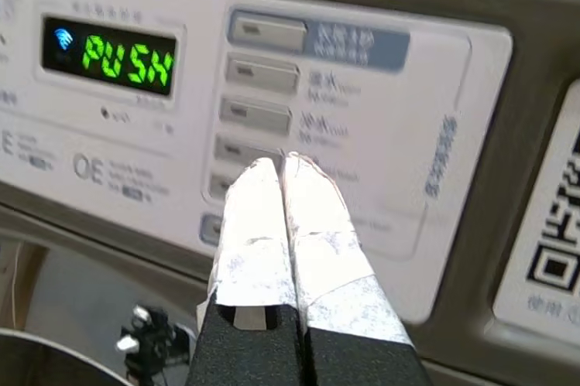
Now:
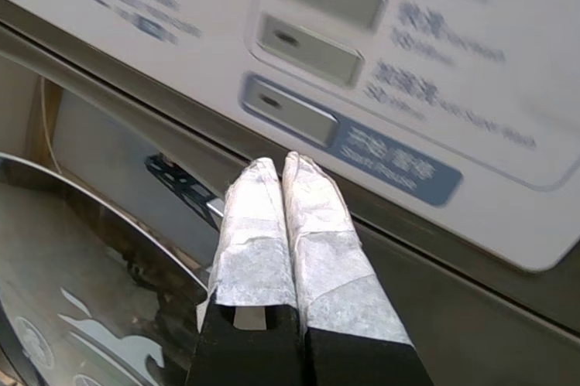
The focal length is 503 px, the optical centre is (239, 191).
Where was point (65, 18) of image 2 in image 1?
[67, 196]
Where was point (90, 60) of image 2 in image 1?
[85, 225]
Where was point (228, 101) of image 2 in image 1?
[192, 237]
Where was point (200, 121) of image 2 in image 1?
[170, 257]
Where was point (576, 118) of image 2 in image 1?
[407, 208]
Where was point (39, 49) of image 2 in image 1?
[42, 224]
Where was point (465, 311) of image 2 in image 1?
hidden
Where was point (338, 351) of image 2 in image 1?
on the gripper
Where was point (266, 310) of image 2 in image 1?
on the gripper
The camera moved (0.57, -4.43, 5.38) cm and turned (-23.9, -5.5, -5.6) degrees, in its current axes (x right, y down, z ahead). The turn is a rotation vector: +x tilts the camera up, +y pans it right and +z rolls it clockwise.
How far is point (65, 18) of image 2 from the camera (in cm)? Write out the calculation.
Same point in image 1: (67, 196)
Lens distortion: small
Without the rotation = (67, 196) rotated by (23.9, 5.5, 5.6) degrees = (118, -39)
Shift in y = -39 − 18 = -57 px
Pixels from centre = -39 − 191 = -230 px
Depth = (focal length × move down − pixels from centre × move ahead) ÷ shift = (503 × (-4.43) − (-230) × 5.38) ÷ (-57) = (-2228.29 − (-1237.4)) ÷ (-57) = -990.89 ÷ (-57) = 17.4 cm
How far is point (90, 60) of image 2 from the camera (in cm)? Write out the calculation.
Same point in image 1: (85, 225)
Lens distortion: small
Without the rotation = (85, 225) rotated by (23.9, 5.5, 5.6) degrees = (137, -4)
Shift in y = -4 − 60 = -64 px
Pixels from centre = -4 − 191 = -195 px
Depth = (focal length × move down − pixels from centre × move ahead) ÷ shift = (503 × (-4.43) − (-195) × 5.38) ÷ (-64) = (-2228.29 − (-1049.1)) ÷ (-64) = -1179.19 ÷ (-64) = 18.4 cm
